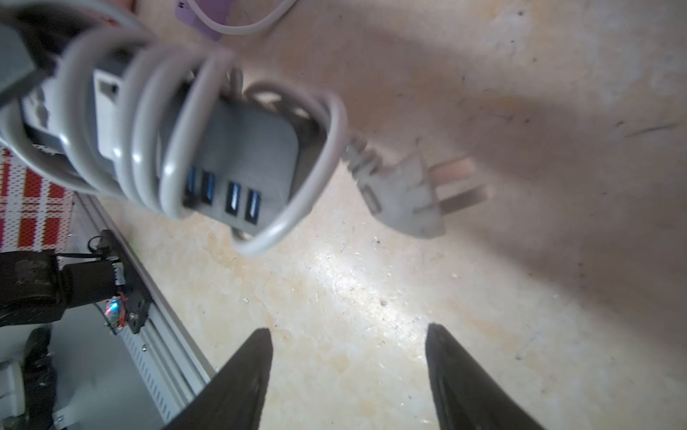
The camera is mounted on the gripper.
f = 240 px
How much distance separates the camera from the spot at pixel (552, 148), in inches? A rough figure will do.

5 inches.

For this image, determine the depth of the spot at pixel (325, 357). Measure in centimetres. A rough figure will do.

22 centimetres.

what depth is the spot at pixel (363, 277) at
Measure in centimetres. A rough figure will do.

20 centimetres.

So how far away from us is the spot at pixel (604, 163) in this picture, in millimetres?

129 millimetres.

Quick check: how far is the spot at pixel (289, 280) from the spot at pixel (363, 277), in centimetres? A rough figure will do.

8 centimetres.

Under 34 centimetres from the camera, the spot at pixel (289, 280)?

Yes.

